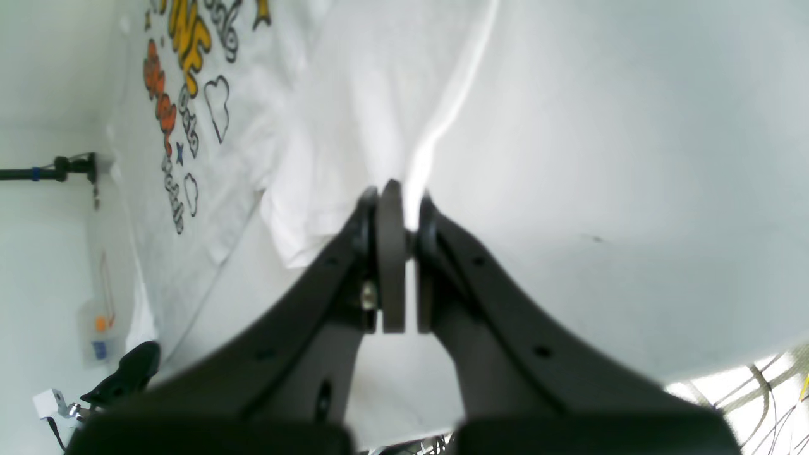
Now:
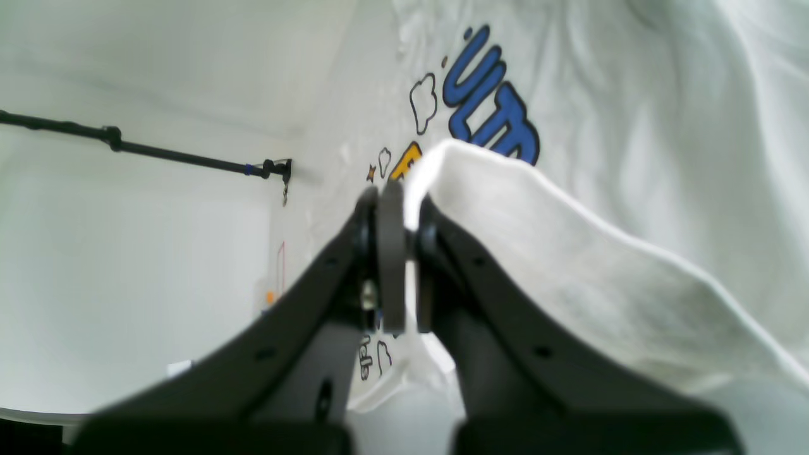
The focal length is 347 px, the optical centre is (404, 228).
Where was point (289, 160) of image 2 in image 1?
[91, 154]
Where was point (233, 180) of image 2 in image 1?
[17, 193]
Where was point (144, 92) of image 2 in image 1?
out of view
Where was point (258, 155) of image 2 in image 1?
[45, 154]
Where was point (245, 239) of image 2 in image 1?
[56, 262]
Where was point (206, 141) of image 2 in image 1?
out of view
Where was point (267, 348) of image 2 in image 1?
on the gripper
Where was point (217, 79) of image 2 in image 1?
out of view
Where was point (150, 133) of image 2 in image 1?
out of view
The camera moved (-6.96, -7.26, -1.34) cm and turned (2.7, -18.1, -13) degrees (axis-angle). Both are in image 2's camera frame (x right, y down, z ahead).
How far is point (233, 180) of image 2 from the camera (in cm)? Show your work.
In image 1: (17, 193)
Lens distortion: too large to triangulate
Depth by eye ≈ 122.1 cm
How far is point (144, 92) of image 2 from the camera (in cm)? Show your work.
In image 1: out of view, so can't triangulate
Depth by eye ≈ 100.1 cm
